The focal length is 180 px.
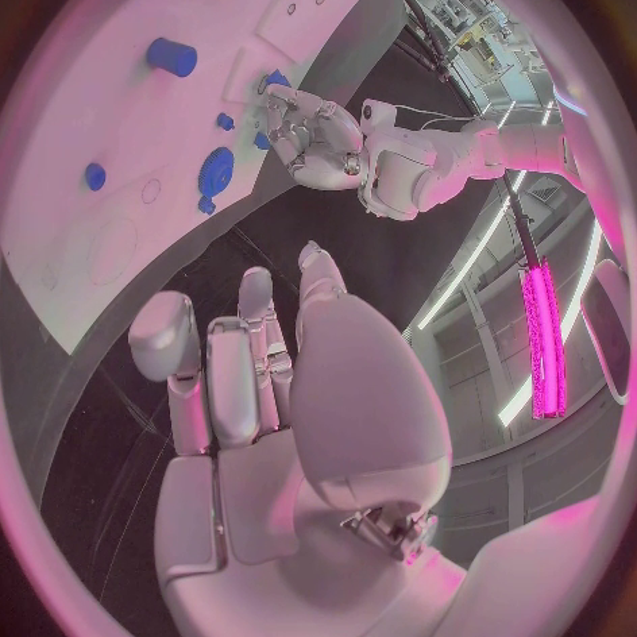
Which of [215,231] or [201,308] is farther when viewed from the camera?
[201,308]

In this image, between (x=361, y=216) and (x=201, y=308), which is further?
(x=361, y=216)

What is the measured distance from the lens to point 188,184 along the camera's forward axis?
0.163 m

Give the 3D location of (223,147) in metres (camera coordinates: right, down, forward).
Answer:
(-0.121, -0.177, 0.175)

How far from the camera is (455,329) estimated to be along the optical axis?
238.9 cm

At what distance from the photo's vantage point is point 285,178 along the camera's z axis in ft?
1.689

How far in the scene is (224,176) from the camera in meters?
0.198

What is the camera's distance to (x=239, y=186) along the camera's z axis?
292 mm

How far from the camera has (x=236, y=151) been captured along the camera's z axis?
0.211 metres

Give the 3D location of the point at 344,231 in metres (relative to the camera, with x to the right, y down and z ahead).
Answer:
(0.151, -0.395, 0.981)

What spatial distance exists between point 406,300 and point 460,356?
1990mm

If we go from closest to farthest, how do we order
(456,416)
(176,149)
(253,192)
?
1. (176,149)
2. (253,192)
3. (456,416)

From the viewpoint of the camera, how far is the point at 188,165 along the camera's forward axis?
0.471 feet

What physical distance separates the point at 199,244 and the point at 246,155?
0.155m

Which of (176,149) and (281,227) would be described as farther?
(281,227)

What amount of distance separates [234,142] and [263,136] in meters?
0.059

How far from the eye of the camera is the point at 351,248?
1.035m

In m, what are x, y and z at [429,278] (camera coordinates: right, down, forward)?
(0.803, -0.230, 1.161)

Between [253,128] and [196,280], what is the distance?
613 mm

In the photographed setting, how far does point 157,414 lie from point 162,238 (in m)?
0.596

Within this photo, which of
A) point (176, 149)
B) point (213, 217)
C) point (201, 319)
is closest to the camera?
point (176, 149)

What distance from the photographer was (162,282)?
22.7 cm

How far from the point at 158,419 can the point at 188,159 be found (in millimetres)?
687
